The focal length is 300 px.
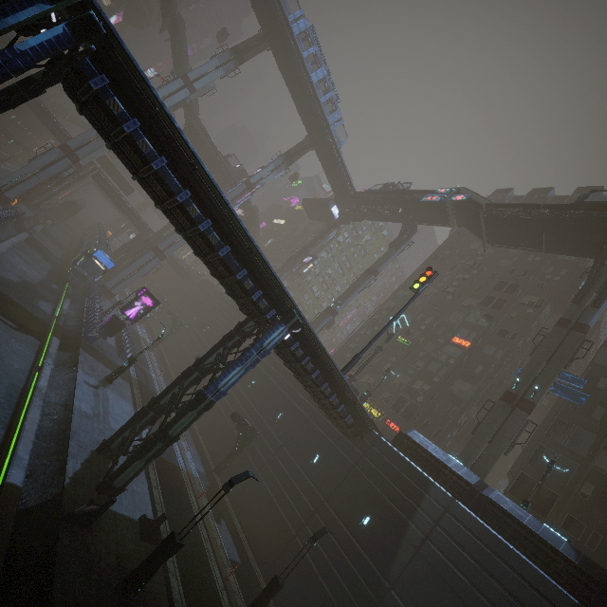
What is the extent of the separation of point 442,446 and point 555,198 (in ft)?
148

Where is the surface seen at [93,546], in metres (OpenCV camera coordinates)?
(-7.72, 8.94, 11.15)

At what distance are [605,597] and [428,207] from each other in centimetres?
4029

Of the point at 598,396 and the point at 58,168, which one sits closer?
the point at 598,396

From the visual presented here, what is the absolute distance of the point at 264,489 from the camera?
23.9m

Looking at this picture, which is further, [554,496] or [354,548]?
[554,496]

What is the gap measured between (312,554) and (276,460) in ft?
23.7

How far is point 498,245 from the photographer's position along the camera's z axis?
117 ft

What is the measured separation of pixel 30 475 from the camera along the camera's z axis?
40.7 feet

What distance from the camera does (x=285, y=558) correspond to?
789 inches

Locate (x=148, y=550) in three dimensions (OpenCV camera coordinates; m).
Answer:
(-6.77, 10.79, 13.25)

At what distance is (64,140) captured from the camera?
163 feet

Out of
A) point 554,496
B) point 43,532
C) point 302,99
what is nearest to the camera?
point 43,532

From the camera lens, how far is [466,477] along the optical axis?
19.1 metres

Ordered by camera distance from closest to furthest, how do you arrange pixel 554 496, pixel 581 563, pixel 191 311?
pixel 581 563 → pixel 554 496 → pixel 191 311

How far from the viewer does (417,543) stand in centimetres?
1733

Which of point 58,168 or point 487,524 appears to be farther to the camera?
point 58,168

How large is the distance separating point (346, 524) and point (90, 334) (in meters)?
25.0

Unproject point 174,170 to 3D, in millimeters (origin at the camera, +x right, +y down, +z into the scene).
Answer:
(-4969, -5114, 11648)

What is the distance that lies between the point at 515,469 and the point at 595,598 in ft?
57.0

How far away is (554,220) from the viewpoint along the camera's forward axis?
29.1 meters

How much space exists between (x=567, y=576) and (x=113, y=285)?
51661 mm

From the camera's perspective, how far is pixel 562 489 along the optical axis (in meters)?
23.3
